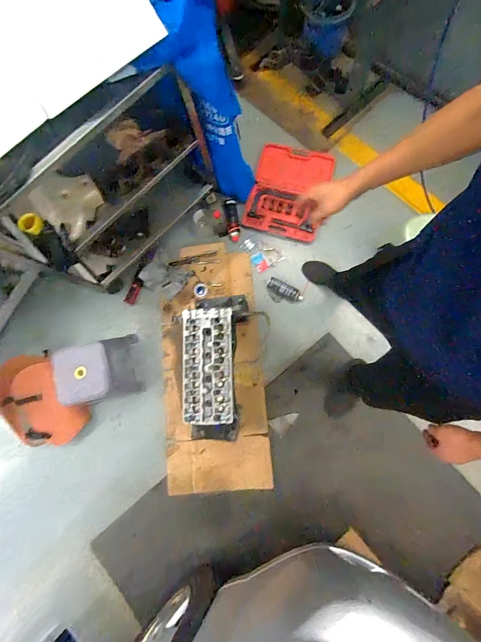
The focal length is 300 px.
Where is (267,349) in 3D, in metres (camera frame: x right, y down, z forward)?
(0.138, 0.135, 1.508)

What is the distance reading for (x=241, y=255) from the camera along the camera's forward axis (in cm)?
155.4

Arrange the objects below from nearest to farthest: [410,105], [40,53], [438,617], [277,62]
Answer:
[438,617], [40,53], [277,62], [410,105]

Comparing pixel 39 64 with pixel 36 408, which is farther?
pixel 36 408

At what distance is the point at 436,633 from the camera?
0.81 metres

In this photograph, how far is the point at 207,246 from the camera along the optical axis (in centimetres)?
155.2

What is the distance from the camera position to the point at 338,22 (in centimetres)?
114.9

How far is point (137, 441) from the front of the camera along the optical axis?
147.5 cm

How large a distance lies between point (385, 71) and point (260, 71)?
0.74 meters

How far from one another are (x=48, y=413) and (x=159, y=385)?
0.51 m

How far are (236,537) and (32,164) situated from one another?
1.71m

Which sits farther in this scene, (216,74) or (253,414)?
(253,414)

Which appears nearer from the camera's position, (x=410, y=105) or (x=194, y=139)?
(x=194, y=139)

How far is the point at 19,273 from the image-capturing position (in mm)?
1473

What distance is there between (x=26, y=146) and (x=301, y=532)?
5.908 feet

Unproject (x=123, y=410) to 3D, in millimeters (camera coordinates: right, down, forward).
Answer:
(-568, 424, 1508)

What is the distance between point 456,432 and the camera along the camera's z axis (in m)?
0.61

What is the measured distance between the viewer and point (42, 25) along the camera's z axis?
949mm

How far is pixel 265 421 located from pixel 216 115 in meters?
1.31

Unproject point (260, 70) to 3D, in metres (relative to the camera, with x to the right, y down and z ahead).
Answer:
(0.089, -1.132, 1.255)

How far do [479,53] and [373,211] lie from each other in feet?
2.33

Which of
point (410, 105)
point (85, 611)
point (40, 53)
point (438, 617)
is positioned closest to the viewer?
point (438, 617)

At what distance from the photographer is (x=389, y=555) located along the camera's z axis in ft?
4.43
